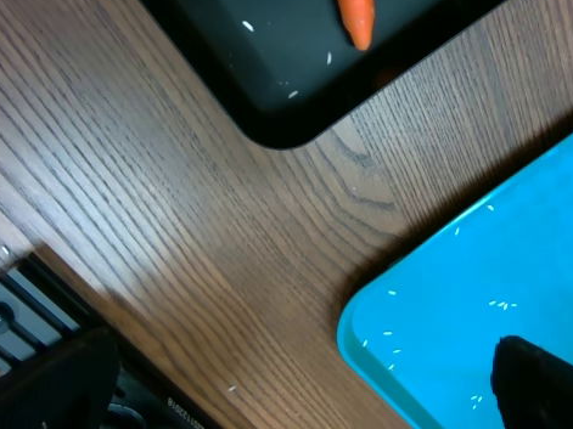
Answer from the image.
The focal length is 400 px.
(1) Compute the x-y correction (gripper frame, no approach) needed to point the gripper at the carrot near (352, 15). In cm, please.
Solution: right: 2 centimetres, up: 7 centimetres
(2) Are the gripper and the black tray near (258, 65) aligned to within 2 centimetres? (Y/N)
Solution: N
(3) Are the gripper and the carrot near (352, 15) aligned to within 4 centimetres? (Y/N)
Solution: N
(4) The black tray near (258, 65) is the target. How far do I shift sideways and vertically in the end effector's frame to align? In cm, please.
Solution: left: 3 centimetres, up: 5 centimetres
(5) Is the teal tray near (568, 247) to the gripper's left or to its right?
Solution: right
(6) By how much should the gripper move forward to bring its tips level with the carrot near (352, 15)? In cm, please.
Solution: approx. 14 centimetres
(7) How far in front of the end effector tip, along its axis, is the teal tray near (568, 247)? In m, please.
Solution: approx. 0.18 metres
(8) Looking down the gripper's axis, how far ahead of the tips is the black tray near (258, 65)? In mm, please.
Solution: approx. 151 millimetres
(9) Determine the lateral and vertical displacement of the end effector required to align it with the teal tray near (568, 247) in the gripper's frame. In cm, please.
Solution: right: 19 centimetres, down: 8 centimetres
